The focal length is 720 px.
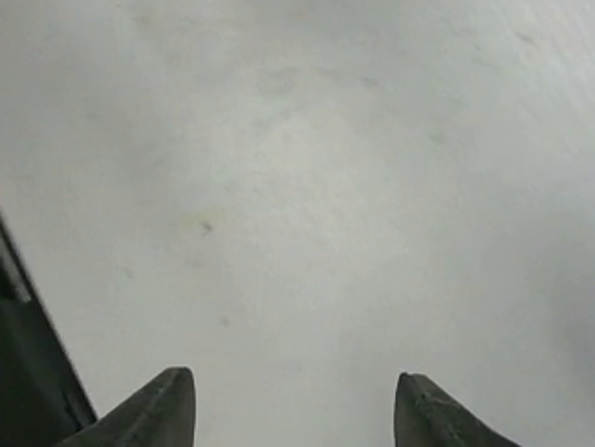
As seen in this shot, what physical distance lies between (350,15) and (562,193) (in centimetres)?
11.6

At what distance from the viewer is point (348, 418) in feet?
1.076

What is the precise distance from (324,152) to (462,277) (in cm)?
8.1

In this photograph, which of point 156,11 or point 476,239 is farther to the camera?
point 156,11

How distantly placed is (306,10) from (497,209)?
11.9 centimetres

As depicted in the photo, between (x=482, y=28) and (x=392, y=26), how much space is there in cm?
3.7

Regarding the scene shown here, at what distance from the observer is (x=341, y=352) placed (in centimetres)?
32.8

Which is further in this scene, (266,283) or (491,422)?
(266,283)

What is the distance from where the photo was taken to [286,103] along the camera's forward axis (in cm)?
32.9

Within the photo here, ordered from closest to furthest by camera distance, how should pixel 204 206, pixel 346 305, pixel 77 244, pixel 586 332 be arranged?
pixel 586 332 → pixel 346 305 → pixel 204 206 → pixel 77 244

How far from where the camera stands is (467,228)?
1.000 feet

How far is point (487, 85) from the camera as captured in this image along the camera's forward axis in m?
0.299

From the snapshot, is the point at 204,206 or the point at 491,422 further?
the point at 204,206

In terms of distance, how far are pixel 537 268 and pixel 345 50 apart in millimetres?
123

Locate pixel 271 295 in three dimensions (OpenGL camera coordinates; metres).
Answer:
(-0.012, -0.034, -0.337)

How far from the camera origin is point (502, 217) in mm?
300

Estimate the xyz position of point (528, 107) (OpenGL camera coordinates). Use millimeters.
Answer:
(93, 46, -294)

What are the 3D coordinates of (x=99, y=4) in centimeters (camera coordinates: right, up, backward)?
(-9.5, 10.4, -35.9)

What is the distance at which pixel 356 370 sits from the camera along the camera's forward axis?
12.82 inches

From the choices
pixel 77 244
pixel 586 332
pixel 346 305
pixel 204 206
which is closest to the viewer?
pixel 586 332

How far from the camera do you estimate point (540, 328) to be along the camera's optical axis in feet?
0.974

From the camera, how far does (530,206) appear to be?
296 mm

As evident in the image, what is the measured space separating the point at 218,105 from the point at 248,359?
0.395 feet
